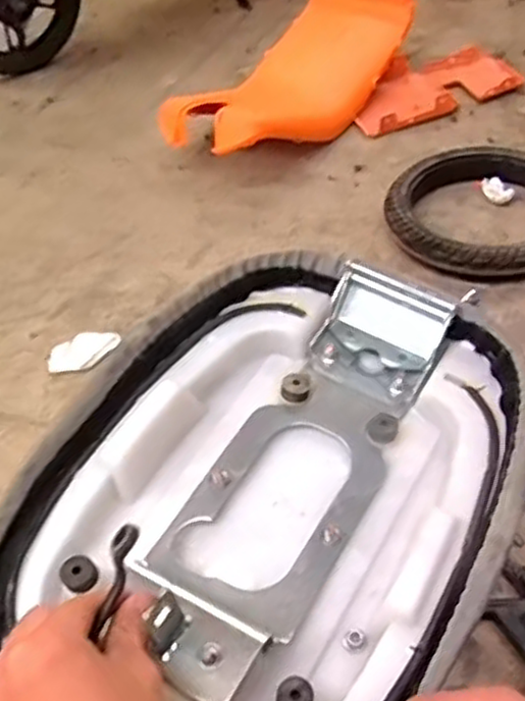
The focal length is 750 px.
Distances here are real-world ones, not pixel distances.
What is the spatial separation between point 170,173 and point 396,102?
545mm

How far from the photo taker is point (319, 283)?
0.550 m

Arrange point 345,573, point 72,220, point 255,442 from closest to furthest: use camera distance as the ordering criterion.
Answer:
point 345,573
point 255,442
point 72,220

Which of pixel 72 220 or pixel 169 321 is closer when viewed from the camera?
pixel 169 321

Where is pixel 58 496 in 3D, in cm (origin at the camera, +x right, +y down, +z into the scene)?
(-12.3, 9.0, 47.0)

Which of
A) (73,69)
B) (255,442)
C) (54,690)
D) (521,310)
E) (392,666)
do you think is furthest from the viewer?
(73,69)

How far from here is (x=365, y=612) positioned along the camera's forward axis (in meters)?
0.429

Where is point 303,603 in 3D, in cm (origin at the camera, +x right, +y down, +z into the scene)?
(2.4, 14.7, 42.4)

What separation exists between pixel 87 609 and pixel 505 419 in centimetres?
27.0

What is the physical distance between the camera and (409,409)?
500 mm

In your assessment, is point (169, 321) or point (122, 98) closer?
point (169, 321)

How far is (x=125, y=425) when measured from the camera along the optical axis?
48.9 cm

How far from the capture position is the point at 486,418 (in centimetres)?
47.0

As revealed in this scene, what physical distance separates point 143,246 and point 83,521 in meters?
1.031

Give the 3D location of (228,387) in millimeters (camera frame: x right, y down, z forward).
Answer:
(-22, 27, 526)

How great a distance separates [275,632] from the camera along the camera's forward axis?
41.6cm

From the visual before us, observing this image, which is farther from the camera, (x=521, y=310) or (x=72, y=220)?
(x=72, y=220)

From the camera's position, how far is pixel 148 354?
507mm

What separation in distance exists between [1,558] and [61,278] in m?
1.029

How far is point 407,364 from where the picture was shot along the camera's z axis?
1.688ft

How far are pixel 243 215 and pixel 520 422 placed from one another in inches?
44.15

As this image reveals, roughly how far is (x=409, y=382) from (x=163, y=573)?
20.7 cm

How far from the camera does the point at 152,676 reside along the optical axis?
33.7 cm
